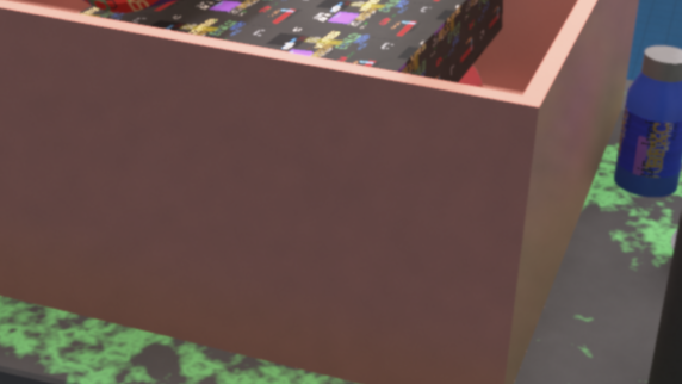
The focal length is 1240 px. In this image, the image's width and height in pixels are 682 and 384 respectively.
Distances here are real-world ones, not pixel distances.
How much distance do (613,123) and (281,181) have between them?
38.4 centimetres

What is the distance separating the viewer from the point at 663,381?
23.68 inches

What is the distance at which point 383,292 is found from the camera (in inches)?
23.74

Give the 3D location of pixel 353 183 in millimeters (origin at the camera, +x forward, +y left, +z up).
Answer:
(581, -6, 4)

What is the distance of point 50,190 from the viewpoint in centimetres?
64.6

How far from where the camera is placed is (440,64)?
0.74m

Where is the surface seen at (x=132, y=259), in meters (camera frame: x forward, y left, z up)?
(0.648, 0.107, -0.035)

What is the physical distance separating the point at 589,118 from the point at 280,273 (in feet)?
0.75

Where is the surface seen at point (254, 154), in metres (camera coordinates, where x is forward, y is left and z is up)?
(0.593, 0.041, 0.018)

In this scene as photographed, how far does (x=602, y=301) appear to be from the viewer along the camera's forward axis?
27.87 inches

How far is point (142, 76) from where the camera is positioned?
59.5 centimetres

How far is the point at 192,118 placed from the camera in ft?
1.96

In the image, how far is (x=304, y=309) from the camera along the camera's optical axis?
24.58 inches

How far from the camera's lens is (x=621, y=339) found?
2.215 ft
